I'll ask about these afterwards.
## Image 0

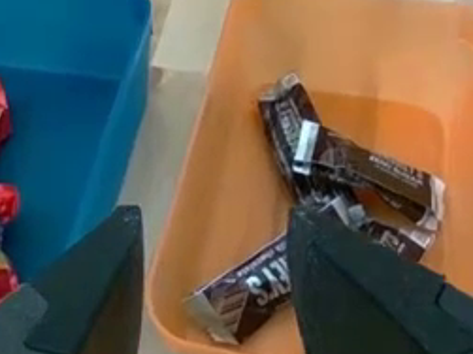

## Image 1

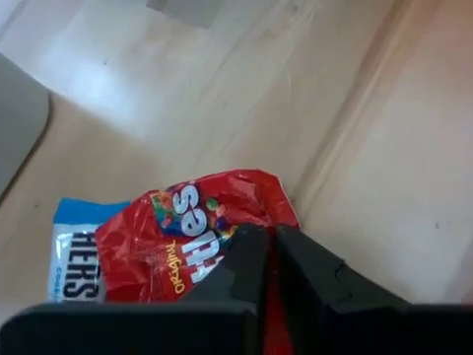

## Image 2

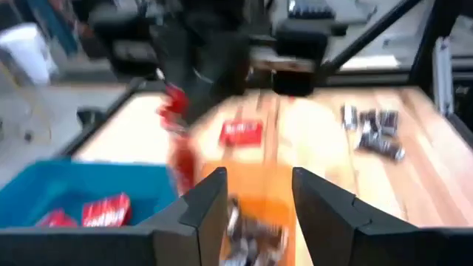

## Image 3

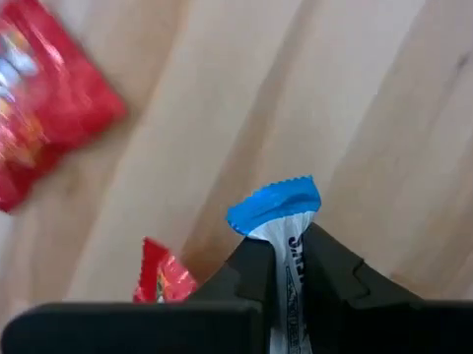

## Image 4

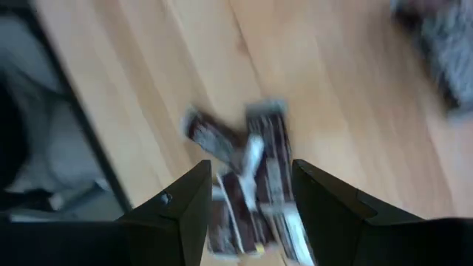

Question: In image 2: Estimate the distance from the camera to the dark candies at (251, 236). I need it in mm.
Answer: 297 mm.

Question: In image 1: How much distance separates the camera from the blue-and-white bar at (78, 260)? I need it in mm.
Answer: 119 mm.

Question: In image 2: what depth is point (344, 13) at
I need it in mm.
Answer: 841 mm.

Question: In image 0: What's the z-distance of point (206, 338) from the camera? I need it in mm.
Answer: 275 mm.

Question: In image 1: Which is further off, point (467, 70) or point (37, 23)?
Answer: Point (37, 23).

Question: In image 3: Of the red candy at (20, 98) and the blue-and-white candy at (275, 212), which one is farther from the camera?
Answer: The red candy.

